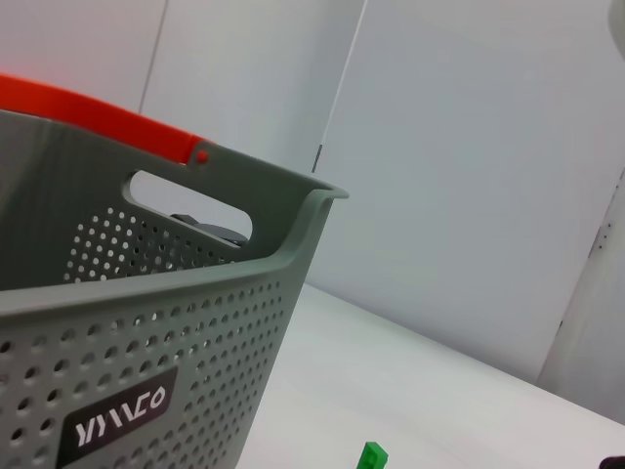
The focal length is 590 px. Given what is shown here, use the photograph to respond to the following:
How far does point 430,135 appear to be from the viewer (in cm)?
80.5

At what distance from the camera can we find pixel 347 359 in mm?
636

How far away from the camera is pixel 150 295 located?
202 mm

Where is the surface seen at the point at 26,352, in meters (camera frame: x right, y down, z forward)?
(-0.080, 0.033, 0.172)

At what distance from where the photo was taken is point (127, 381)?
0.713ft

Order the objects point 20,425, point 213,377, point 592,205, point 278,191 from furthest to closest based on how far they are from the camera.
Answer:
point 592,205 → point 278,191 → point 213,377 → point 20,425

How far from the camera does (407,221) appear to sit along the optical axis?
32.45 inches

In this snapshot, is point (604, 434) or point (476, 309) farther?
point (476, 309)

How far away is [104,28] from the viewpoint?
47.0 centimetres

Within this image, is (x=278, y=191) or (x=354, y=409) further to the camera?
(x=354, y=409)

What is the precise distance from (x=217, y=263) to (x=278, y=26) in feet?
1.21

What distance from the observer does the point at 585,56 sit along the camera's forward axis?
2.398 ft

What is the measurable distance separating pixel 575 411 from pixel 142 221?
0.55m

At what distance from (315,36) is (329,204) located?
0.48 m

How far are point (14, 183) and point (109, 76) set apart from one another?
12.1cm

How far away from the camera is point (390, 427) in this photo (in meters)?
0.51

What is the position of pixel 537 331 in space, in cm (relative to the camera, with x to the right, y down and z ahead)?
(29.8, 12.1, 77.4)
